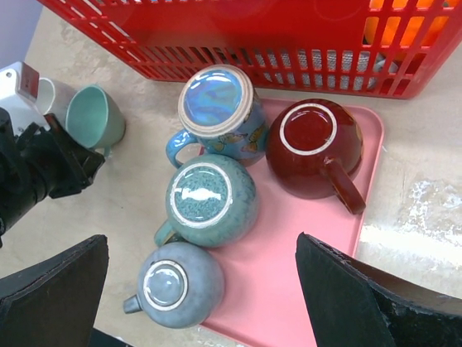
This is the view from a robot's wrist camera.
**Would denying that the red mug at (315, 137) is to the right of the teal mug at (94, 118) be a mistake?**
Yes.

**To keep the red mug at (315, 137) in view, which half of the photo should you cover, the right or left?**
Left.

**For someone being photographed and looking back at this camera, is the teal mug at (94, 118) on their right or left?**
Right.

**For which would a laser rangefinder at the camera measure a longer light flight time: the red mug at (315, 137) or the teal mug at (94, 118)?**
The teal mug.

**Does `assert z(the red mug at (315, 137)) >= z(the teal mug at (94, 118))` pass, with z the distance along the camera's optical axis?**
No.

